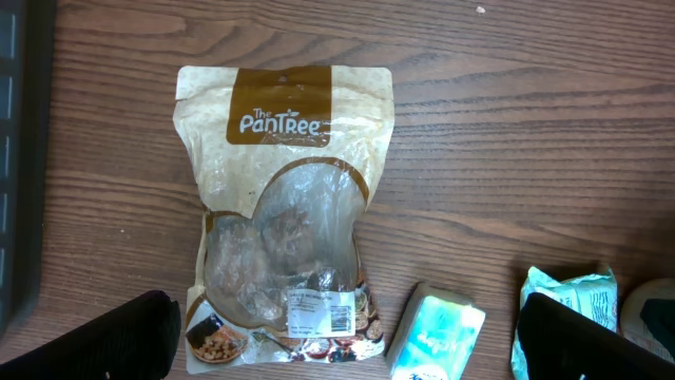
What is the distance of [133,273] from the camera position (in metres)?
0.27

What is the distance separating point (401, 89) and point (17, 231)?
11.16 inches

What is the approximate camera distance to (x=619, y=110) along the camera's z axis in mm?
261

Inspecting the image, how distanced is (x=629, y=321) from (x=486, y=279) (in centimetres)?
12.3

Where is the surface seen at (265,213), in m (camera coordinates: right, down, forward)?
(-0.050, 0.015, 0.231)

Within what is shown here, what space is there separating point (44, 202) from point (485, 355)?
1.229 feet

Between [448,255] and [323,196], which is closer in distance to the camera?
[323,196]

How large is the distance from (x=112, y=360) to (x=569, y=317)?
9.9cm

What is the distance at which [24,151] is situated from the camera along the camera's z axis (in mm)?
228

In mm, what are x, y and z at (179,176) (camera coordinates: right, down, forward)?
(-122, -11, 262)

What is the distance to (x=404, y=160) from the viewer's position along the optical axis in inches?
10.38

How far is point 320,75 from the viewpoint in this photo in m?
0.24

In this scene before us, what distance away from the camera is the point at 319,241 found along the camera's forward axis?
0.24 metres

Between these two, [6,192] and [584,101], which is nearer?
[6,192]

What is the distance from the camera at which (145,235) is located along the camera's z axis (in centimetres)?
26.8

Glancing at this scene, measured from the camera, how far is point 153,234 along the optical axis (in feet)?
0.88

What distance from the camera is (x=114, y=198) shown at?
0.26m

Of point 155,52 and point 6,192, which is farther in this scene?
point 155,52

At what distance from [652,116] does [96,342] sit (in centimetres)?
36.1

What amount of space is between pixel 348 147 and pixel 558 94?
0.17 meters

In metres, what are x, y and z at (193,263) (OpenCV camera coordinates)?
(-0.115, 0.058, 0.271)
